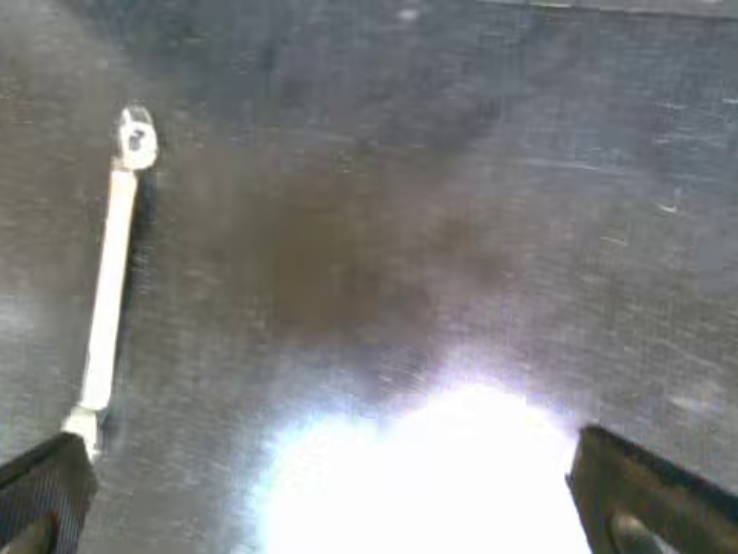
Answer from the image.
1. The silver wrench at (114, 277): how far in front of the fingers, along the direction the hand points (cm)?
Approximately 17.8 cm.
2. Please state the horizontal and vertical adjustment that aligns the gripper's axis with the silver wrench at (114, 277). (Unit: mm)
Move 122 mm left and 49 mm down.
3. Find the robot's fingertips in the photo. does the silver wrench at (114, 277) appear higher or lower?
In the photo, the silver wrench at (114, 277) appears higher than the robot's fingertips.
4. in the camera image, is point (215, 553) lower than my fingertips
Yes.
